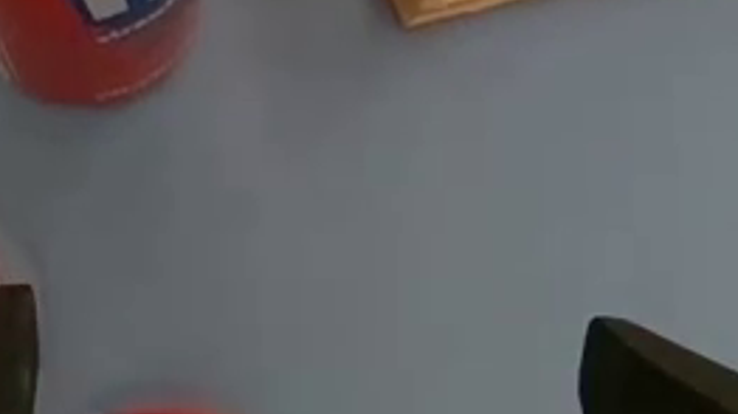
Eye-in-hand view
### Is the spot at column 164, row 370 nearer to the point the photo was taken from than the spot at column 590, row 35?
Yes.

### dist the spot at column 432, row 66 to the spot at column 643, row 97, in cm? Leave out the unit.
6.3

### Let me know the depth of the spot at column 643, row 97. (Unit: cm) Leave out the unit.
28.0

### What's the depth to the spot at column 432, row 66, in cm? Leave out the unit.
26.7

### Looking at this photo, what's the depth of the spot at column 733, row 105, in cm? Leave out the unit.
28.5

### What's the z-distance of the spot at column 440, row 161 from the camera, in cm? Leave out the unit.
26.3

